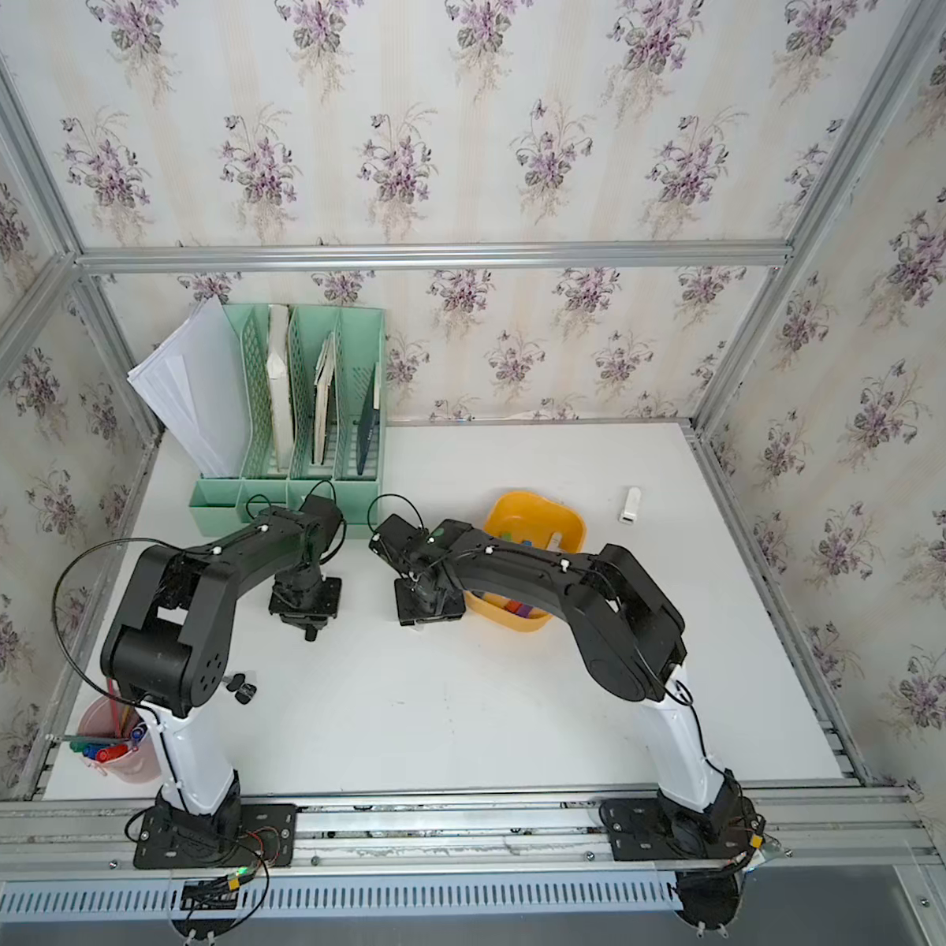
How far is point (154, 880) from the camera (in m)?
0.726
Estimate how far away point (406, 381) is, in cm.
120.6
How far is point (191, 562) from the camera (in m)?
0.541
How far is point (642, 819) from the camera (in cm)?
75.6
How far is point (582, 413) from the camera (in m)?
1.276
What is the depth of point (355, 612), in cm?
95.6
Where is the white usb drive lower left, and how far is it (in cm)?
(308, 694), 102.6 cm
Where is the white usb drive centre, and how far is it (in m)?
(400, 639), 0.924 m
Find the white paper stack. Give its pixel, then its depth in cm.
(198, 382), 96.5 cm
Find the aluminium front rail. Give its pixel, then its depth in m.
(381, 840), 0.755 m
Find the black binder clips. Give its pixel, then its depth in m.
(245, 694), 0.858 m
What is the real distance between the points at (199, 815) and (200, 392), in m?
0.626
